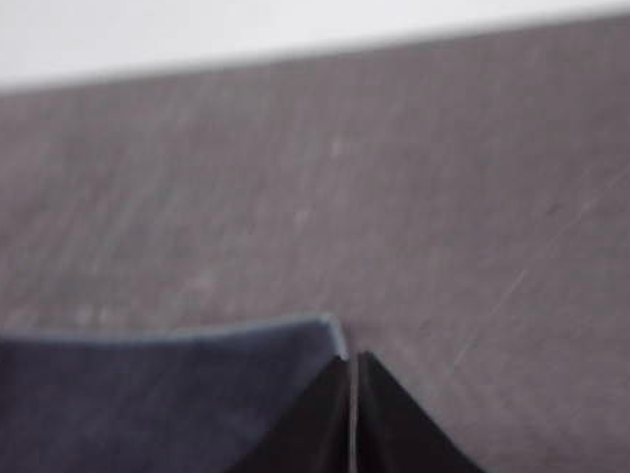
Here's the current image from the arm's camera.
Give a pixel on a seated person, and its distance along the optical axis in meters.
I can't find the seated person in this picture.
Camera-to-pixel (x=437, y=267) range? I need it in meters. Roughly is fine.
It's roughly 0.44m from the lens.
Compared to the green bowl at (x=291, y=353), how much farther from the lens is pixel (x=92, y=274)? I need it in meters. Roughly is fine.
I'd need a view that shows the green bowl, and this one doesn't.
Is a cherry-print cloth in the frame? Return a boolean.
False
